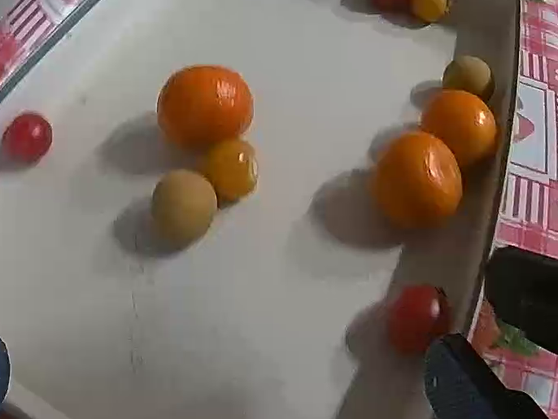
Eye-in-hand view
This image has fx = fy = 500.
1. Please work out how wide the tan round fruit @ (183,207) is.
26 mm
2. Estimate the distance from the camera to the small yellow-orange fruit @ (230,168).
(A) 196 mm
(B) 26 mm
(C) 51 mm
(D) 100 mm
A
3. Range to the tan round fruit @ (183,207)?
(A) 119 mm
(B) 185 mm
B
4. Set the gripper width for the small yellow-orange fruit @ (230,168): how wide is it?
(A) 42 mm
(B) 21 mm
B
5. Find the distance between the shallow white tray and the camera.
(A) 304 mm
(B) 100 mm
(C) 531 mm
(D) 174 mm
D
